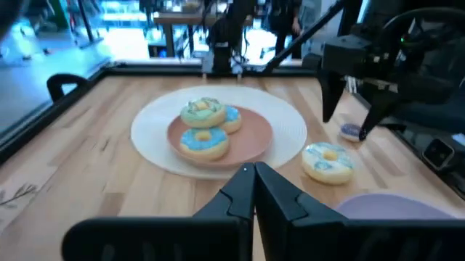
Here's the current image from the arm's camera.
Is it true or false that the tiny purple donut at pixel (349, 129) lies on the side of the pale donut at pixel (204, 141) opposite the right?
false

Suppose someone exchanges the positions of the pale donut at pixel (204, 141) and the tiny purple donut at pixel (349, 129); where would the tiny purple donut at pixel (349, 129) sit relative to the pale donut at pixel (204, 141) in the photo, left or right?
left

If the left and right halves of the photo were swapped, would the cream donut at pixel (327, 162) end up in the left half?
yes

